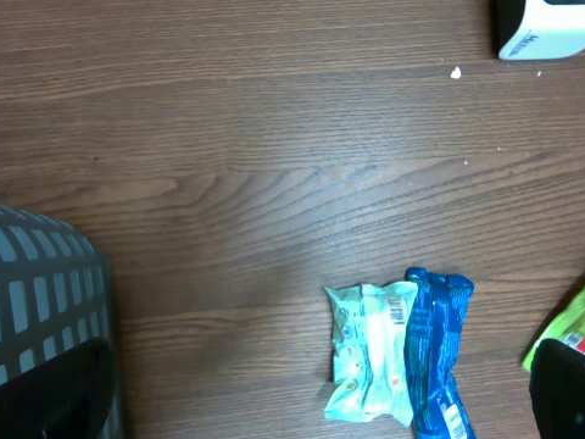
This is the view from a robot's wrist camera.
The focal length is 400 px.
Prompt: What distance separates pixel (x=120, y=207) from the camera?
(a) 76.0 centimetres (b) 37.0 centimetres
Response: (b) 37.0 centimetres

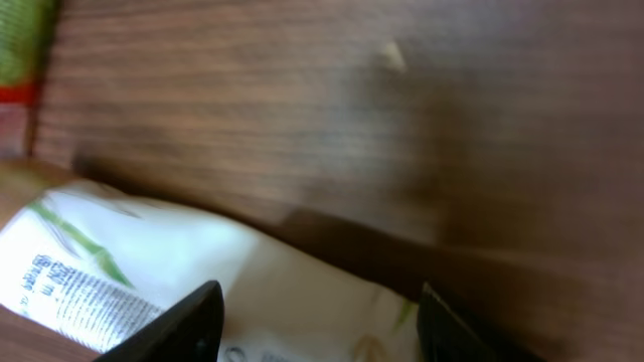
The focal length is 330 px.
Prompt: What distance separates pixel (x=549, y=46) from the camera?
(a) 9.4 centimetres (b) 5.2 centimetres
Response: (a) 9.4 centimetres

